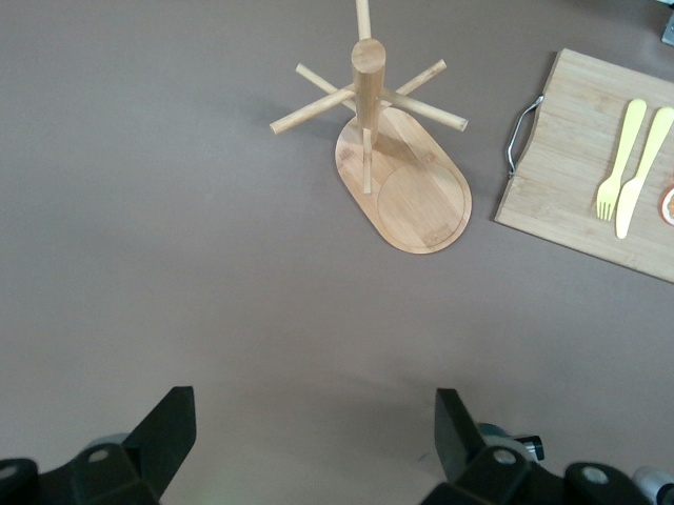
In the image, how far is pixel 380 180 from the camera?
1.853 ft

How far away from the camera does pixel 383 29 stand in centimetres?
56.1

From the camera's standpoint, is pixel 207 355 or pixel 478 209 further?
pixel 207 355

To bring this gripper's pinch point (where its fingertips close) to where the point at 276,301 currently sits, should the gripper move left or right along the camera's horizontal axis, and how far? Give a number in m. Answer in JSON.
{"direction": "left", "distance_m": 0.083}

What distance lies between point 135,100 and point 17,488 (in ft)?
2.016

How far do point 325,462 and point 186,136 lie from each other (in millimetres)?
526

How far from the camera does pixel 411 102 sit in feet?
1.094

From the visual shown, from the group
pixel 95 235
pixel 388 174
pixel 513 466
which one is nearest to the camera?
pixel 513 466

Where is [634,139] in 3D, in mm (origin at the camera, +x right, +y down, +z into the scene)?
(383, -153, 527)

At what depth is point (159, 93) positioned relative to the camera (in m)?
0.587

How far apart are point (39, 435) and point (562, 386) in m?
0.803

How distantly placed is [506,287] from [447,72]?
0.311m

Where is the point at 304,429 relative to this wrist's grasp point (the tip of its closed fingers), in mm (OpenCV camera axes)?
(-43, 198, 447)

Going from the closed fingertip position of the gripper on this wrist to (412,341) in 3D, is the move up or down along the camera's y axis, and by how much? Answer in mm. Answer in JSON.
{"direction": "down", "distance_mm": 60}

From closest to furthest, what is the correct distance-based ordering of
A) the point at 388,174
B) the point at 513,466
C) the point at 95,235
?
1. the point at 513,466
2. the point at 388,174
3. the point at 95,235

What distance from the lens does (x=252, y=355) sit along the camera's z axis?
0.608m

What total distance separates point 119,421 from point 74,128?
1.478 ft

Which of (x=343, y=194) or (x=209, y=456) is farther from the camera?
(x=209, y=456)

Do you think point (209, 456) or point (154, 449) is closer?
point (154, 449)

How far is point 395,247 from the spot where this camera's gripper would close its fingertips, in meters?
0.433

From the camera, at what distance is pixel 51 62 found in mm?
595

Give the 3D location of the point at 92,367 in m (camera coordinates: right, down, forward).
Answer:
(-0.384, 0.172, 0.627)

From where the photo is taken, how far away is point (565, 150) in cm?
53.9

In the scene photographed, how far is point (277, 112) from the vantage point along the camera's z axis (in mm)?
579

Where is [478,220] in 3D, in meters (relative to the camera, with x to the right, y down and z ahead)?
(0.193, -0.051, 0.570)

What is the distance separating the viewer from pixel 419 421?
598mm

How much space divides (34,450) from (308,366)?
18.24 inches
